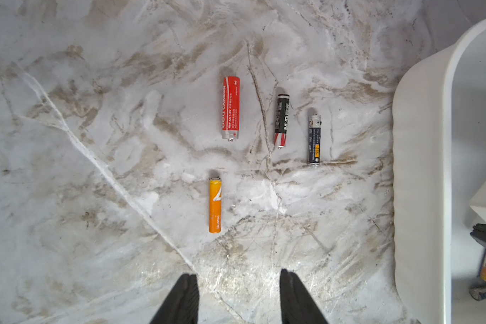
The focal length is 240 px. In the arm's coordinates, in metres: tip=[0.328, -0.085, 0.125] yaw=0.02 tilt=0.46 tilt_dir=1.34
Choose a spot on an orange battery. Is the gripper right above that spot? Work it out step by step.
Orange battery: pixel (214, 184)
Where the gripper would land: (224, 207)
Offset right in the image ~ -0.009 m
Offset up in the image ~ 0.021 m
Image right, in the arm's axes = (cos(yaw), sin(yaw)) = (cos(0.02), sin(0.02)) = (1.000, 0.020)
Image up, in the arm's axes = (-sin(yaw), cos(yaw)) = (-0.020, 1.000)
Move = offset right * image right + offset up * image up = -0.009 * (1.000, 0.020) + 0.021 * (-0.020, 1.000) = (-0.009, 0.021) m
Target = tip + move = (0.328, -0.085) + (-0.009, 0.021) = (0.319, -0.064) m
Length of the move = sqrt((-0.009)**2 + 0.021**2) = 0.023 m
Lined up (within 0.02 m)? 0.023 >= 0.02, so no
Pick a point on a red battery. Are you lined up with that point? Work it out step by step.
Red battery: pixel (231, 83)
Where the gripper would land: (224, 207)
Offset right in the image ~ 0.005 m
Offset up in the image ~ 0.099 m
Image right, in the arm's axes = (cos(yaw), sin(yaw)) = (cos(0.02), sin(0.02)) = (1.000, 0.020)
Image up, in the arm's axes = (-sin(yaw), cos(yaw)) = (-0.020, 1.000)
Move = offset right * image right + offset up * image up = 0.005 * (1.000, 0.020) + 0.099 * (-0.020, 1.000) = (0.003, 0.099) m
Target = tip + move = (0.328, -0.085) + (0.003, 0.099) = (0.331, 0.014) m
Length of the move = sqrt(0.003**2 + 0.099**2) = 0.099 m
Lined up (within 0.02 m)? 0.099 >= 0.02, so no
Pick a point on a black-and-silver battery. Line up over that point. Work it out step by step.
Black-and-silver battery: pixel (314, 123)
Where the gripper would land: (224, 207)
Offset right in the image ~ 0.077 m
Offset up in the image ~ 0.068 m
Image right, in the arm's axes = (cos(yaw), sin(yaw)) = (cos(0.02), sin(0.02)) = (1.000, 0.020)
Image up, in the arm's axes = (-sin(yaw), cos(yaw)) = (-0.020, 1.000)
Move = offset right * image right + offset up * image up = 0.077 * (1.000, 0.020) + 0.068 * (-0.020, 1.000) = (0.076, 0.070) m
Target = tip + move = (0.328, -0.085) + (0.076, 0.070) = (0.404, -0.015) m
Length of the move = sqrt(0.076**2 + 0.070**2) = 0.103 m
Lined up already (within 0.02 m)? 0.103 >= 0.02, so no
